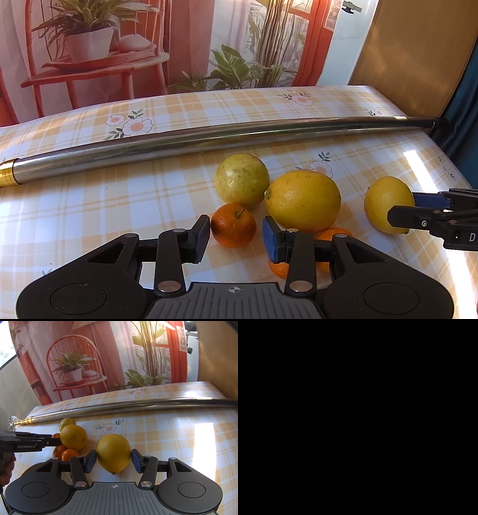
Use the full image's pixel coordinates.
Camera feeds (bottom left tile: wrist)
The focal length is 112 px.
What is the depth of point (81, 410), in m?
0.301
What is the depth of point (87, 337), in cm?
46.9
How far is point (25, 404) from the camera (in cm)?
98.6
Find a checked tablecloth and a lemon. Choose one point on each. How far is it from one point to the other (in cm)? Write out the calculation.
Checked tablecloth: pixel (171, 440), depth ≈ 19.0 cm
Lemon: pixel (113, 453), depth ≈ 13.1 cm
Gap in the image plane ≈ 10.9 cm
Depth gap = 19.0 − 13.1 = 5.9 cm
Total distance = √(gap in the image plane² + depth gap²) = √(10.9² + 5.9²) = 12.4 cm
